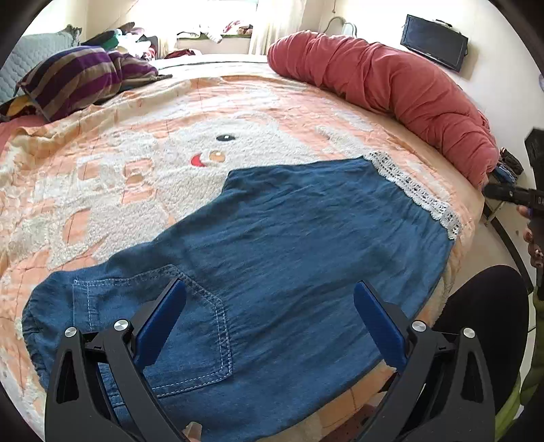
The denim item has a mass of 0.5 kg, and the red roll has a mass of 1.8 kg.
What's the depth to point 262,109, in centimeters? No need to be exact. 44 centimeters
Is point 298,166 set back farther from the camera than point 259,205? Yes
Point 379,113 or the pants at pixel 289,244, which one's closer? The pants at pixel 289,244
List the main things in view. Blue denim, patterned cover, red roll, plaid cushion, black gripper parts, dark screen
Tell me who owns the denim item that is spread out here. I can't tell who owns the denim item from the photo.
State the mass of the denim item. The denim item has a mass of 0.5 kg.
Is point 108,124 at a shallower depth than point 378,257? No
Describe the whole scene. A piece of blue denim with a pocket and some white lace trim lies spread over a worn-looking patterned surface. A puffy red roll runs along the far edge, and a plaid cushion sits at the far left. Black gripper parts reach in from the bottom, and more dark equipment is visible on the right.
